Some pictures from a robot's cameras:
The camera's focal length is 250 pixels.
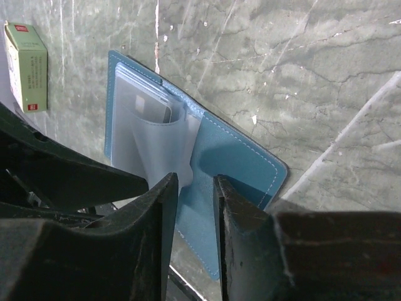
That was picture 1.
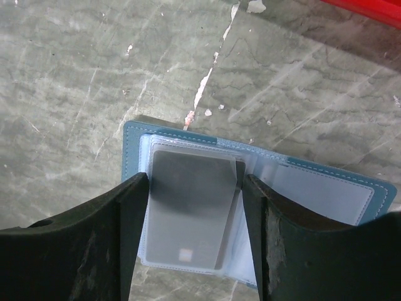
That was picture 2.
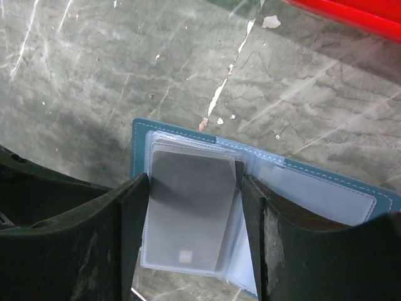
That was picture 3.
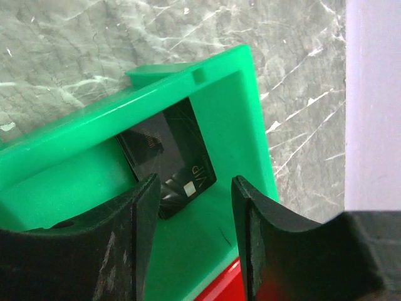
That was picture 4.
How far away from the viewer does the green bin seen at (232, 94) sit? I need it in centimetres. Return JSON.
{"answer_cm": 13.5}

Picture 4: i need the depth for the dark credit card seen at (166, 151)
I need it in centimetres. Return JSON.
{"answer_cm": 17.6}

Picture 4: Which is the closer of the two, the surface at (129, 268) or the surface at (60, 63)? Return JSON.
{"answer": "surface at (129, 268)"}

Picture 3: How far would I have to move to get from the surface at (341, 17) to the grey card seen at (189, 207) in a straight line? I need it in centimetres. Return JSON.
{"answer_cm": 12.0}

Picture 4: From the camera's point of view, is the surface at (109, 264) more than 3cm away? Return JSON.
{"answer": true}

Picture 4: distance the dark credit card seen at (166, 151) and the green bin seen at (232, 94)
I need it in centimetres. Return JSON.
{"answer_cm": 6.7}

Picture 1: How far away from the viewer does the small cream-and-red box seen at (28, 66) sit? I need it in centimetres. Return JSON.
{"answer_cm": 31.8}

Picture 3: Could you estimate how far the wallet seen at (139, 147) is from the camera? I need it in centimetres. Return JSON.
{"answer_cm": 17.4}

